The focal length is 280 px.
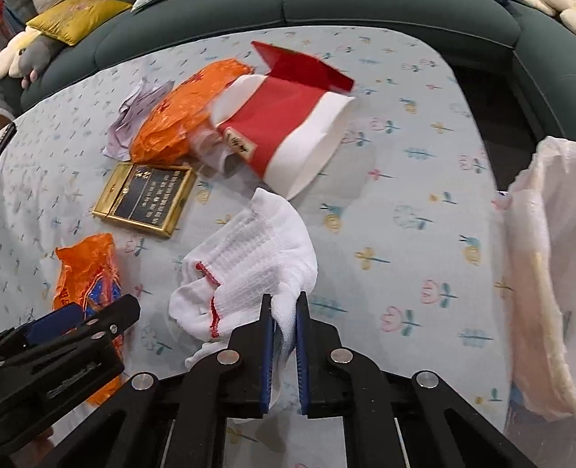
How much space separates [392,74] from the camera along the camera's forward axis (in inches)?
9.24

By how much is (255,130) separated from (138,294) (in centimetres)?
14.2

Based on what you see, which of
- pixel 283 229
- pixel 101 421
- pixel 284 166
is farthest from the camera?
pixel 284 166

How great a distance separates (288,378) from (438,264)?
114mm

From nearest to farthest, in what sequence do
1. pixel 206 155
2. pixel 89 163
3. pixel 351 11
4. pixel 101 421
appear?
1. pixel 101 421
2. pixel 206 155
3. pixel 89 163
4. pixel 351 11

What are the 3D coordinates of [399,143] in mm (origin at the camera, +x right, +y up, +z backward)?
(87, 70, -196)

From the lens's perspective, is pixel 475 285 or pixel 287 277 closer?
pixel 287 277

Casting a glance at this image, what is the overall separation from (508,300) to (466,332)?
1.57 inches

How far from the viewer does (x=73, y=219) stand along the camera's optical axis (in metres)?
0.22

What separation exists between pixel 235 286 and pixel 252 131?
10.1 centimetres

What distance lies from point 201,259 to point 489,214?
19.6cm

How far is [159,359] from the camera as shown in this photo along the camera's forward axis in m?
0.16

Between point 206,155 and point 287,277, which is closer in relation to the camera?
point 287,277

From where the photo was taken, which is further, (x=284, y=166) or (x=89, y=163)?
(x=89, y=163)

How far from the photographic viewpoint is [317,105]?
177 millimetres

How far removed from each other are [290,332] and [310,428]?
7.6 cm

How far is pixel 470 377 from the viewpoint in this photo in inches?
4.82

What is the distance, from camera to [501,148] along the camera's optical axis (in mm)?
679

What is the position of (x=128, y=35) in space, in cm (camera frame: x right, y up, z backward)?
(-52.9, 66.3, -63.1)

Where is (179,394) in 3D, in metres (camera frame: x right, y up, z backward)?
(-0.031, -0.047, -0.067)

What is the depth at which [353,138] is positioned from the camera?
0.672ft

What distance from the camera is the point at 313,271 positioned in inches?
5.10

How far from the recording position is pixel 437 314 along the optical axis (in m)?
0.14
